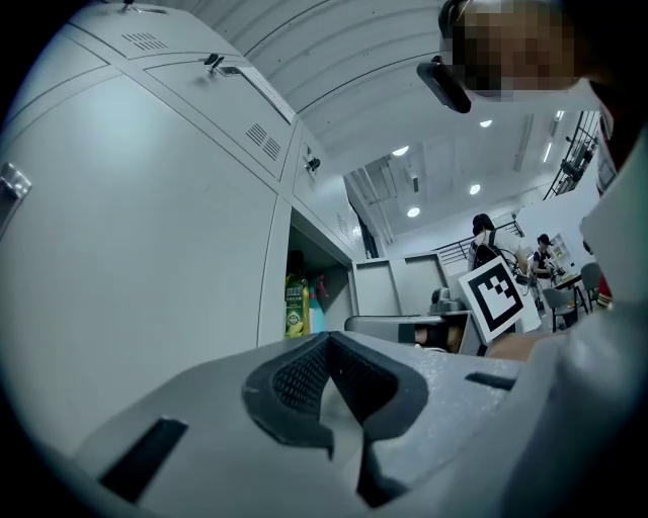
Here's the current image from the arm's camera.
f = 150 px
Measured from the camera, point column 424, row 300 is 34.6 cm away.
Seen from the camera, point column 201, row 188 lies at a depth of 11.1 cm.
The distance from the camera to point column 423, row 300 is 34.7 cm.
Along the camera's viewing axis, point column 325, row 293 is 42.2 cm out.
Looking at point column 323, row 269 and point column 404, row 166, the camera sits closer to point column 323, row 269.
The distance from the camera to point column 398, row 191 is 420.4 cm.
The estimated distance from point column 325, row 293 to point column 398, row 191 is 488.7 cm.
